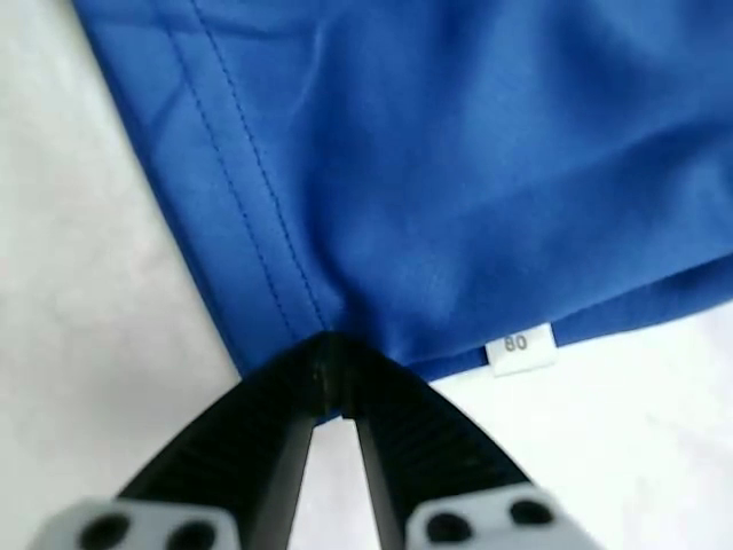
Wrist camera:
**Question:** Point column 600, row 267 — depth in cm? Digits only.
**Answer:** 10.6

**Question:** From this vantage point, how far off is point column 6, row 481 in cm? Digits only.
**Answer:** 14.1

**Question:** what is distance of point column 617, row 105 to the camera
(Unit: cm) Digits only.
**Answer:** 10.2

